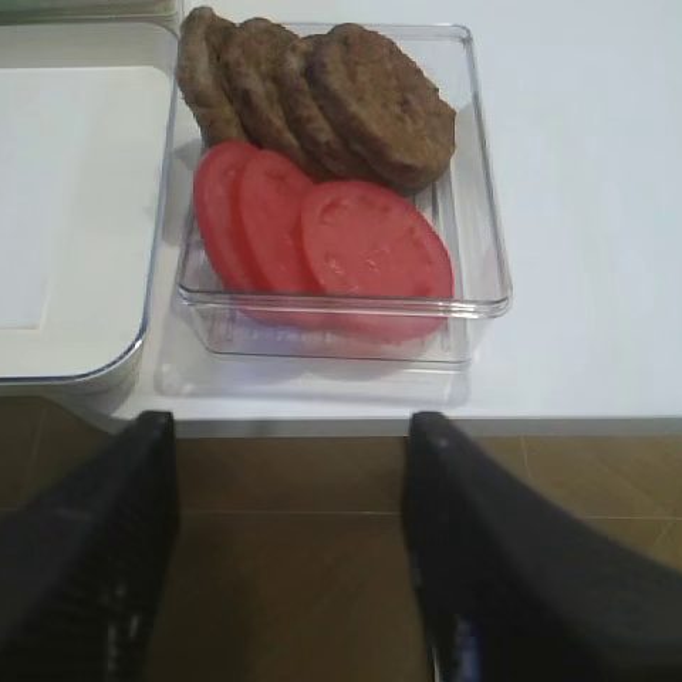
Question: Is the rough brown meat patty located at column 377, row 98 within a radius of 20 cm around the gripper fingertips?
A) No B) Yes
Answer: A

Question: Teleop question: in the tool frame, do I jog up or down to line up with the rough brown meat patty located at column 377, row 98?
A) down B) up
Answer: B

